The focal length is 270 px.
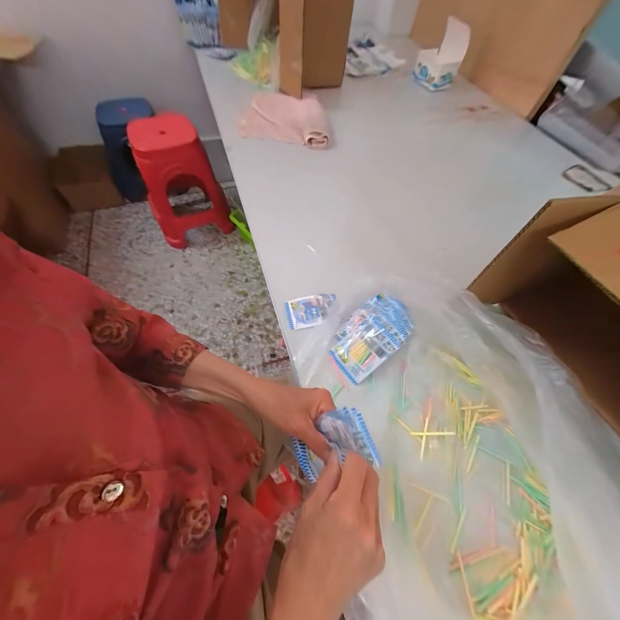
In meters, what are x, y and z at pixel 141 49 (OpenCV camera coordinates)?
(-0.746, -1.152, 1.176)

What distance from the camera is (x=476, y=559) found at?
34.8cm

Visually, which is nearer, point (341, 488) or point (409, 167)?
point (341, 488)

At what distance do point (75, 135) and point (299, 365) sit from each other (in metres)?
1.762

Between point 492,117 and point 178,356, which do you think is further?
point 492,117

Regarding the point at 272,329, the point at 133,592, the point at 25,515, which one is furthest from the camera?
the point at 272,329

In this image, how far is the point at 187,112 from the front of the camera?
4.170 feet

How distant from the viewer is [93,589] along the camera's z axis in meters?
0.176

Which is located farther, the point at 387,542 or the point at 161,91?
the point at 161,91

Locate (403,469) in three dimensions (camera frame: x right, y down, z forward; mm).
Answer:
(140, 239, 399)

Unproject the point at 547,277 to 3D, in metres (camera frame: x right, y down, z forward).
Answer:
(0.453, -0.061, 0.507)

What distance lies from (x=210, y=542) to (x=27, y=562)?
15.3cm

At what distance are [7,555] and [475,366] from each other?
1.594 feet

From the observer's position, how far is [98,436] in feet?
0.705

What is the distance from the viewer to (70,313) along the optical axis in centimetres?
21.6

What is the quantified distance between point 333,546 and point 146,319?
32.6 cm

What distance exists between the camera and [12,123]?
121.8 cm

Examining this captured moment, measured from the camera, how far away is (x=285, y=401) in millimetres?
318

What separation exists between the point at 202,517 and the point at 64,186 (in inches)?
68.64

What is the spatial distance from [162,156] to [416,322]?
3.585 ft

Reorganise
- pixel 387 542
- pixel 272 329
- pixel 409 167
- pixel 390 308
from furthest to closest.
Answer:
1. pixel 272 329
2. pixel 409 167
3. pixel 390 308
4. pixel 387 542

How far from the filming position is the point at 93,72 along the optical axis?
1.262 metres

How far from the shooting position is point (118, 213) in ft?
4.709
